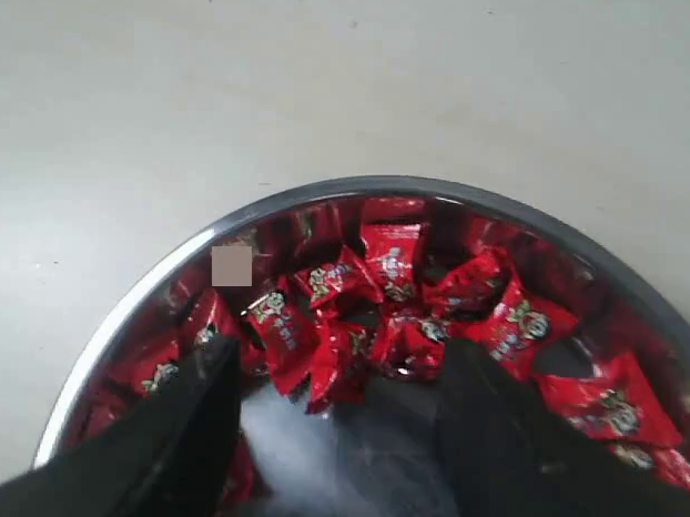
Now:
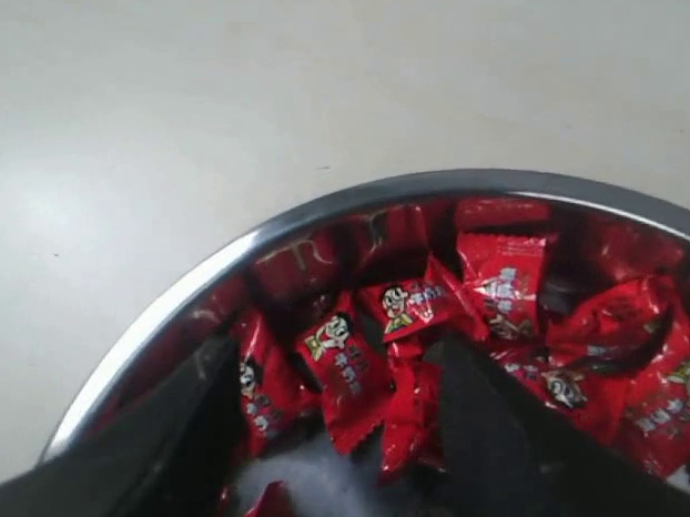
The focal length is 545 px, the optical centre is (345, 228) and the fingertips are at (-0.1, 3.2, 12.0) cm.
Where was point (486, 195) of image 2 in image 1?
[382, 196]
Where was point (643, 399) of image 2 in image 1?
[491, 336]
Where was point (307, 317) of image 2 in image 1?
[254, 295]
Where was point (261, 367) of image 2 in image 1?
[219, 331]
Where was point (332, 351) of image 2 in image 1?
[271, 317]
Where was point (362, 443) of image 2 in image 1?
[298, 386]
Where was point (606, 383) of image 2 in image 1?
[466, 326]
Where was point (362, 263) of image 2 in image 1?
[295, 254]
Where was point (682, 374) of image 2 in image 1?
[516, 315]
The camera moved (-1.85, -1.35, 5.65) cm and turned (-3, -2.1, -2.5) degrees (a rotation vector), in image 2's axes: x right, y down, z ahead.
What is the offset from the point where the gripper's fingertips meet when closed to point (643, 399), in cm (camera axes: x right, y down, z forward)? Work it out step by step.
Match in image 1: (491, 336)
Lens distortion: small
Without the rotation = (491, 336) rotated by (3, 2.1, 2.5) degrees = (507, 314)
Shift in x = 507 − 643 = -136 px
Pixels from centre = 507 − 345 = 162 px
Depth = (focal length × move right − pixels from centre × move ahead) / shift = (545 × (-1.85) − 162 × 5.65) / (-136) = (-1008.25 − 915.3) / (-136) = -1923.55 / (-136) = 14.1 cm
Right of the camera = (x − centre x) × depth / focal length = (643 − 345) × 14.1 / 545 = 7.7 cm
Down from the camera = (y − centre y) × depth / focal length = (399 − 228) × 14.1 / 545 = 4.4 cm
From the fingertips = (right, down, depth) − fingertips = (7.7, 4.4, 14.1) − (-0.1, 3.2, 12.0) = (7.8, 1.2, 2.1) cm
Between the fingers? no
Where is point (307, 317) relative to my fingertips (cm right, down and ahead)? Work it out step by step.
Match in image 1: (254, 295)
Lens distortion: small
Without the rotation = (254, 295) rotated by (3, 2.1, 2.5) degrees = (273, 262)
Shift in y = 262 − 317 = -55 px
Pixels from centre = 262 − 228 = 34 px
Depth = (focal length × move down − pixels from centre × move ahead) / shift = (545 × (-1.35) − 34 × 5.65) / (-55) = (-735.75 − 192.1) / (-55) = -927.85 / (-55) = 16.9 cm
Right of the camera = (x − centre x) × depth / focal length = (307 − 345) × 16.9 / 545 = -1.2 cm
Down from the camera = (y − centre y) × depth / focal length = (317 − 228) × 16.9 / 545 = 2.8 cm
From the fingertips = (right, down, depth) − fingertips = (-1.2, 2.8, 16.9) − (-0.1, 3.2, 12.0) = (-1.1, -0.4, 4.9) cm
Between the fingers? no
